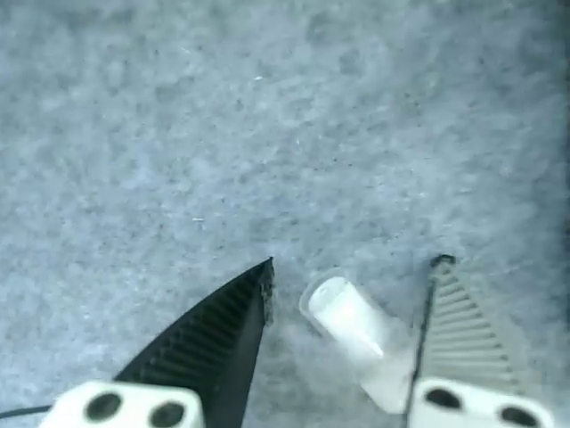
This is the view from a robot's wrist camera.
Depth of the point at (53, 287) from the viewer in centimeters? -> 13.6 cm
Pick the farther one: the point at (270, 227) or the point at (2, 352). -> The point at (2, 352)
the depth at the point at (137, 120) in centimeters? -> 11.4 cm
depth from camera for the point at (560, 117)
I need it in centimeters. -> 10.4 cm
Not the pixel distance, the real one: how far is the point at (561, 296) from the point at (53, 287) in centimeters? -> 16.1 cm
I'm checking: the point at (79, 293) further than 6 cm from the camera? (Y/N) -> Y
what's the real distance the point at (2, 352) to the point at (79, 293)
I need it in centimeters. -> 4.4 cm
